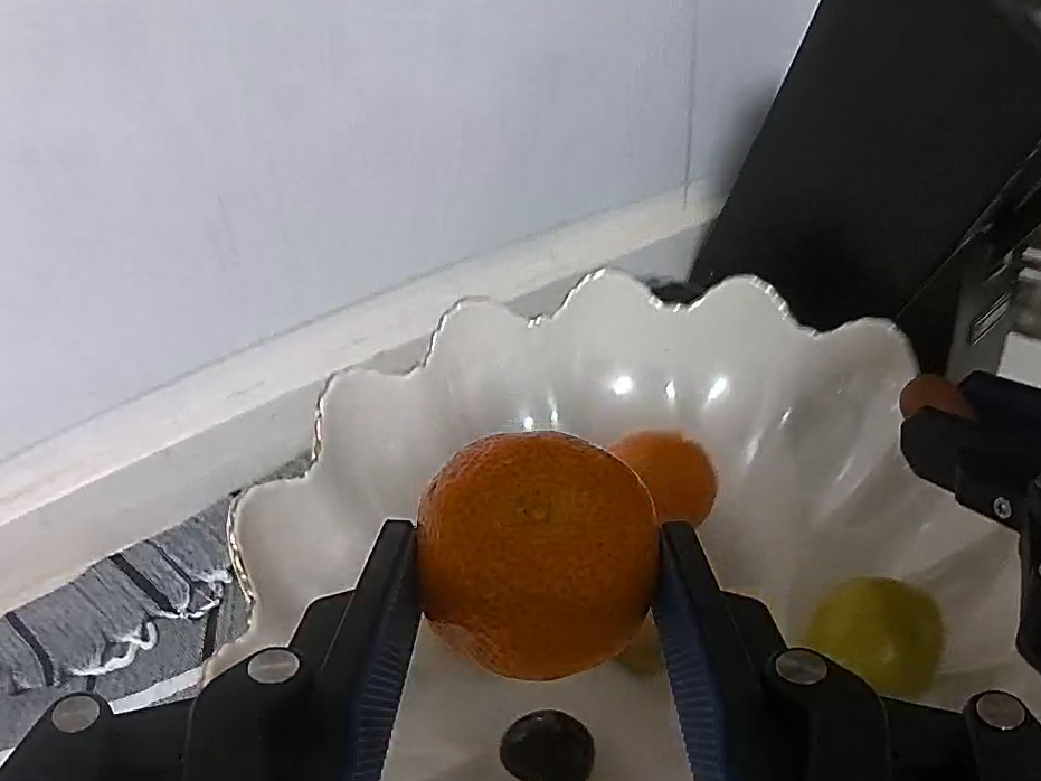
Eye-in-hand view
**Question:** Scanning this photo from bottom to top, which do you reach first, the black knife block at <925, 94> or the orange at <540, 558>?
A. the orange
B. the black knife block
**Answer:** A

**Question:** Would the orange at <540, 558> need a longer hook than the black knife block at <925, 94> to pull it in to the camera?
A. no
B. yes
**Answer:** A

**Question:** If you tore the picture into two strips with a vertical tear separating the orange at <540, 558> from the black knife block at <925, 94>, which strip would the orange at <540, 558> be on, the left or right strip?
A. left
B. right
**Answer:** A

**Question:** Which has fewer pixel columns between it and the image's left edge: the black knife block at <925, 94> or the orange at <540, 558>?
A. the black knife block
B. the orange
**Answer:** B

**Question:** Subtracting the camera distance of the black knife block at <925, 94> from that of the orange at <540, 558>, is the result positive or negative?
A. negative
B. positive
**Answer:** A

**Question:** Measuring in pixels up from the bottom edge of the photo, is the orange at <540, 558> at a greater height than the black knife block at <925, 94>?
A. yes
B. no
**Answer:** B

